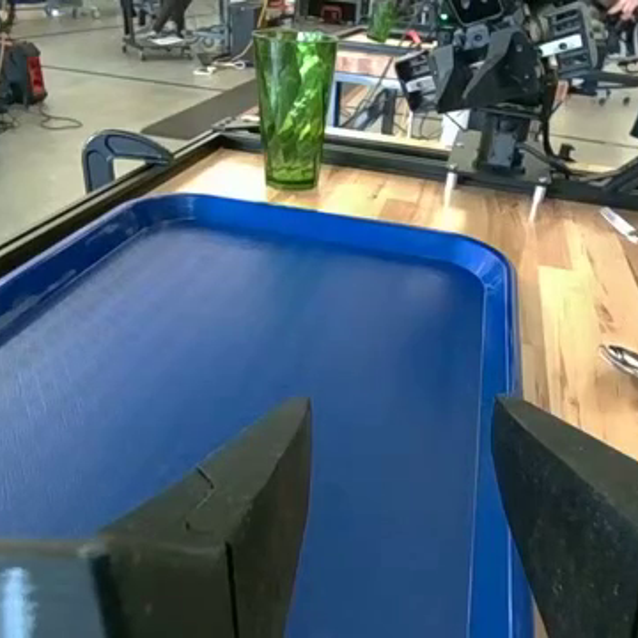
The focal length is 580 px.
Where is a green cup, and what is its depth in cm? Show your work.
Position in the image: (295, 54)
Opposite edges: (261, 108), (326, 108)
Span in the image = 326 - 261 = 65 px
Physical span: about 7.2 cm
Distance = focal length * physical span / span in the image = 580 * 7.2 / 65 = 64.2 cm
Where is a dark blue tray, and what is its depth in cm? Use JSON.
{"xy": [217, 307], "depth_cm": 43.1}
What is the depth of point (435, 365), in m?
0.39
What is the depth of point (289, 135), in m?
0.64
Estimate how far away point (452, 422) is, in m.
0.34
